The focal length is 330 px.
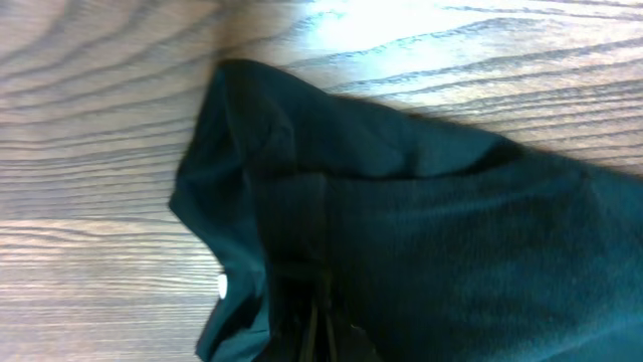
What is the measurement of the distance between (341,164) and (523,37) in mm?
113

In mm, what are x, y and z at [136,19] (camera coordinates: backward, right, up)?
(-147, -85, 74)

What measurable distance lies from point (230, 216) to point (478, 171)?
151 millimetres

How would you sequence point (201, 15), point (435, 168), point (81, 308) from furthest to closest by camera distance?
point (81, 308) > point (435, 168) > point (201, 15)

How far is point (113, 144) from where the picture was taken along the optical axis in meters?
0.176

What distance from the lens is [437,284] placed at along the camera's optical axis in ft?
0.681

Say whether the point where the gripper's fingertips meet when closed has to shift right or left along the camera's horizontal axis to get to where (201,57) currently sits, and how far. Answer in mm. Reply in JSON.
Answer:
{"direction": "left", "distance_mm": 58}

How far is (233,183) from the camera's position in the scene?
7.25 inches

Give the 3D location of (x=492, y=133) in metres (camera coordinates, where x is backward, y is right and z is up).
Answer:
(-0.189, 0.099, 0.028)

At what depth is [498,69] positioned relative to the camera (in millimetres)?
171

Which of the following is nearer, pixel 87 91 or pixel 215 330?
pixel 87 91

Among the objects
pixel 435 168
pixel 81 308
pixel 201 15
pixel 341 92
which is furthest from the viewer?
pixel 81 308

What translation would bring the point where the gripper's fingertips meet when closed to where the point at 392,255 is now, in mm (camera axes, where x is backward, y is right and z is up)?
(-108, 44, -12)

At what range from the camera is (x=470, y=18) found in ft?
0.515

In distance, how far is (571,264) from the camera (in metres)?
0.210

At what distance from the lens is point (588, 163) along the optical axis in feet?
0.674

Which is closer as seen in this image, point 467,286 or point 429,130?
point 429,130

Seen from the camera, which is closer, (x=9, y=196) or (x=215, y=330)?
(x=9, y=196)

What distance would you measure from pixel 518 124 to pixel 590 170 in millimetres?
64

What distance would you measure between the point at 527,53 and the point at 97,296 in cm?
31.5

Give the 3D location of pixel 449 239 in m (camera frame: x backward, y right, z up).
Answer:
(-0.205, 0.079, -0.036)

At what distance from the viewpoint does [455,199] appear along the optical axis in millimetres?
200

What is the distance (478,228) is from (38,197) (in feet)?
0.875

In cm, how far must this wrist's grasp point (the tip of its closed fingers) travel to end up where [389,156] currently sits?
11.0

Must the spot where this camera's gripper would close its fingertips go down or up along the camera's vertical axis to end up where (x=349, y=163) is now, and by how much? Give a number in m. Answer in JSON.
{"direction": "up", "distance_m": 0.044}

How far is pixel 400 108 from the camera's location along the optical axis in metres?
0.178

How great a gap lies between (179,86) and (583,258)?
0.265 meters
